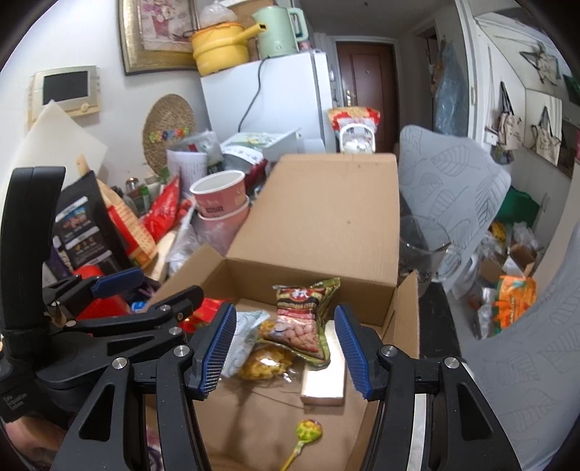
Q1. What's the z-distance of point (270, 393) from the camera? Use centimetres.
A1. 22.6 centimetres

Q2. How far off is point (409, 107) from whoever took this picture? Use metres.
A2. 2.332 metres

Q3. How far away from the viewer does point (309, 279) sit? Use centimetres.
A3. 27.4 centimetres

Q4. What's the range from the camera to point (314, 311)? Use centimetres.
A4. 23.0 centimetres

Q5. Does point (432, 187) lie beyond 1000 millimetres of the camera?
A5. No

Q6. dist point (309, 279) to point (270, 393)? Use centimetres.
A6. 15.1 centimetres

